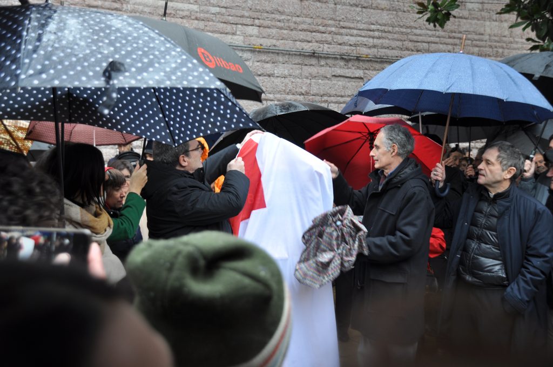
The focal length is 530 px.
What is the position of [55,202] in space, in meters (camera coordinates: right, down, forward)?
(-0.73, 0.06, 1.74)

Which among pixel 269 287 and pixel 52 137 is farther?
pixel 52 137

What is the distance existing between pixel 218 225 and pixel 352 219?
0.79m

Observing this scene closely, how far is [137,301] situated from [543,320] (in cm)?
349

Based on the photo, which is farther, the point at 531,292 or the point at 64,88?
the point at 531,292

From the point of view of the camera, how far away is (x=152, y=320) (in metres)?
0.87

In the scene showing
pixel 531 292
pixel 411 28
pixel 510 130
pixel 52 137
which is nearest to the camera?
pixel 531 292

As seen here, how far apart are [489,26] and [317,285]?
8846 mm

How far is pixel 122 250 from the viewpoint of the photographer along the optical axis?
377 centimetres

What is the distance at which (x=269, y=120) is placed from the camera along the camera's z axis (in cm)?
533

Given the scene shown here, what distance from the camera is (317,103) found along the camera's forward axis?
30.2ft

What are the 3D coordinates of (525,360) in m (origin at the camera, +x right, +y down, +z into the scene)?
(0.52, 0.37, 1.11)

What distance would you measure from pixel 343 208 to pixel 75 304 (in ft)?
8.84

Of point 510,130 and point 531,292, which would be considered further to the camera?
point 510,130

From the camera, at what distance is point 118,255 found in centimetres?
382

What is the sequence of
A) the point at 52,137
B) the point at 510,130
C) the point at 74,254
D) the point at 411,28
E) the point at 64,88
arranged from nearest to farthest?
the point at 74,254
the point at 64,88
the point at 52,137
the point at 510,130
the point at 411,28

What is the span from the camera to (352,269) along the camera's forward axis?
3.72 m

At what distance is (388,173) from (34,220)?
99.6 inches

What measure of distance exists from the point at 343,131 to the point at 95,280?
4.12 metres

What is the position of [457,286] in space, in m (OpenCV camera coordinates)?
(1.31, 0.75, 3.83)

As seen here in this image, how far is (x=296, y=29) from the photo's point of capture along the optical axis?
356 inches

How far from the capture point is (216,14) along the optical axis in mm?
8508

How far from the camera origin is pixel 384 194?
3572 millimetres
